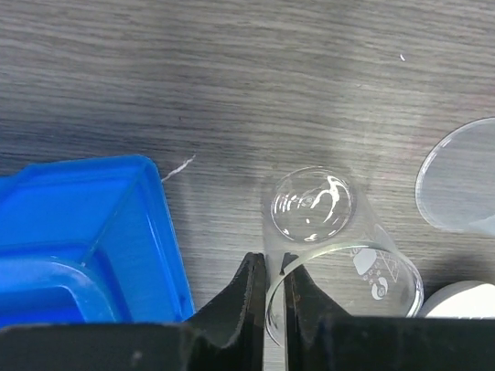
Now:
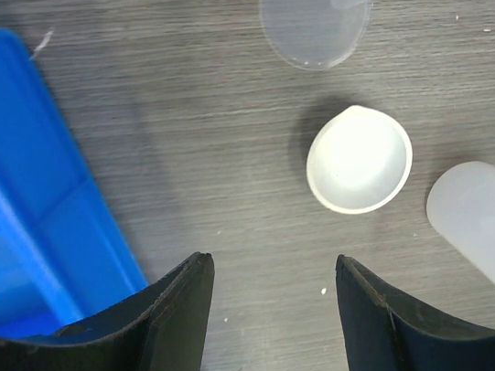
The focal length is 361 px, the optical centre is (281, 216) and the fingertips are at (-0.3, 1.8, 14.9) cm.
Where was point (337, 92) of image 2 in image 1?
[461, 252]
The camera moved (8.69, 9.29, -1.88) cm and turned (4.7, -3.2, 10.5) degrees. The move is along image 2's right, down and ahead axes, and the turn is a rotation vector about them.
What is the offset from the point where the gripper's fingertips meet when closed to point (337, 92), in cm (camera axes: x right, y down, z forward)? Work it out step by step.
Match in image 1: (461, 252)
Lens distortion: small
Corrected for the turn = (461, 252) rotated by (-4.7, 3.2, -10.5) degrees = (495, 247)
Parallax in x = 495 - 337 = 158 px
Pixels from centre = 495 - 281 = 214 px
Depth = (focal length * move right - pixels from centre * move ahead) / parallax = (361 * 8.69 - 214 * (-1.88)) / 158 = (3137.09 - (-402.32)) / 158 = 3539.41 / 158 = 22.4 cm
Right of the camera = (x - centre x) * depth / focal length = (337 - 281) * 22.4 / 361 = 3.5 cm
Down from the camera = (y - centre y) * depth / focal length = (92 - 216) * 22.4 / 361 = -7.7 cm
From the fingertips = (right, down, depth) - fingertips = (3.5, -7.7, 22.4) - (-0.3, 1.8, 14.9) = (3.8, -9.5, 7.5) cm
If I closed now, would that point be between the fingertips? no
